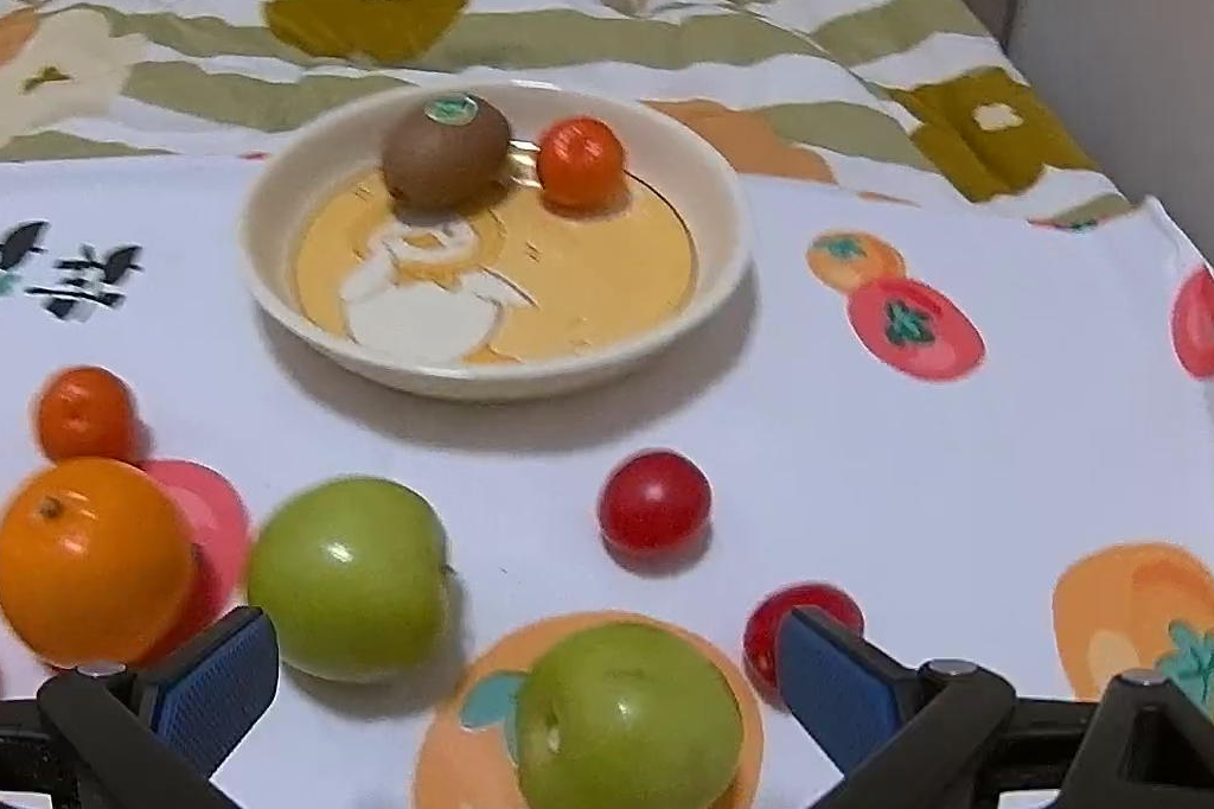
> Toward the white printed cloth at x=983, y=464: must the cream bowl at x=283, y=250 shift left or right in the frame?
Right
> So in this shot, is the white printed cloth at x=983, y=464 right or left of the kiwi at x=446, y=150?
Right
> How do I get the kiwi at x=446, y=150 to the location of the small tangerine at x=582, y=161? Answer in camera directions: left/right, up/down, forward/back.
0.055 m right, 0.004 m down and 0.004 m forward
